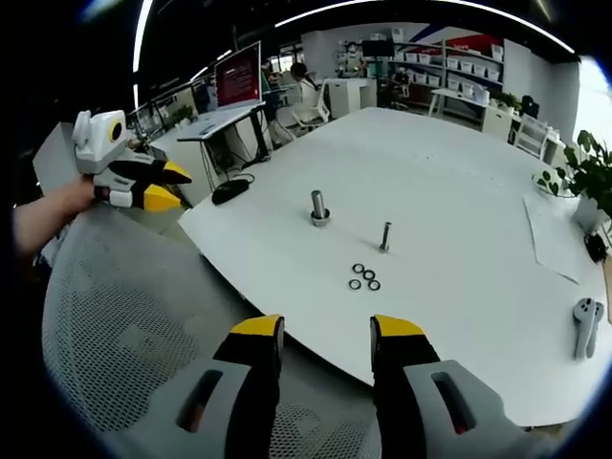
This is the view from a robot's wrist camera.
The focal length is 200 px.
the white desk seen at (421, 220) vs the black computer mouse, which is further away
the black computer mouse
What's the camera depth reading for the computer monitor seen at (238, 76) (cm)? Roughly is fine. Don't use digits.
fifty-eight centimetres
